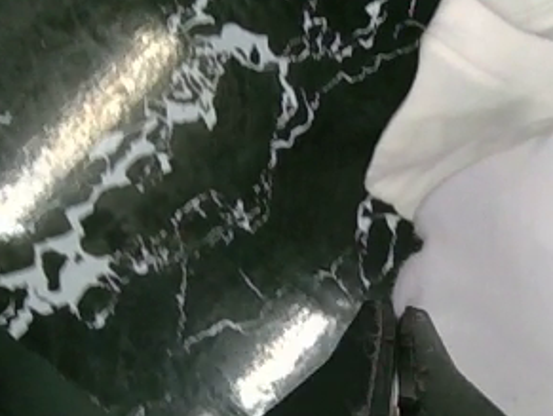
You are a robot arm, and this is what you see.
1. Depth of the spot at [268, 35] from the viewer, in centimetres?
30.8
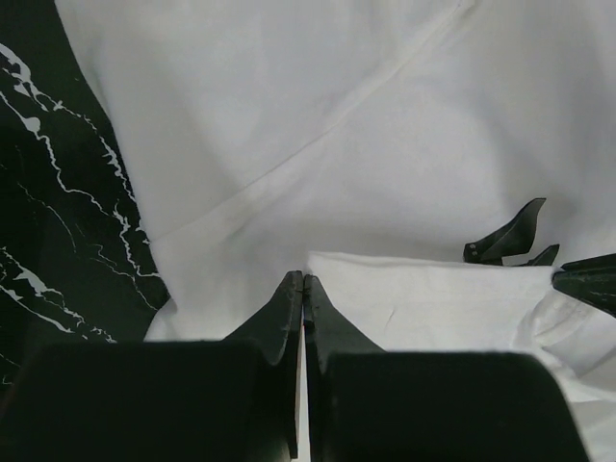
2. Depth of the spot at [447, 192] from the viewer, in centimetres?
21.2
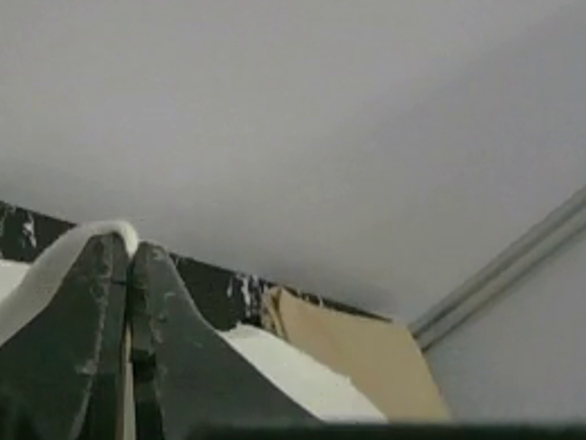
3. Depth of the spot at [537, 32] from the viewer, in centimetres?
82.7
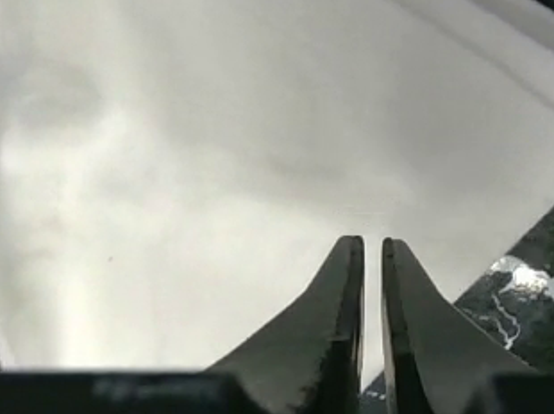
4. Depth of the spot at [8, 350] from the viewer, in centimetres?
25.7
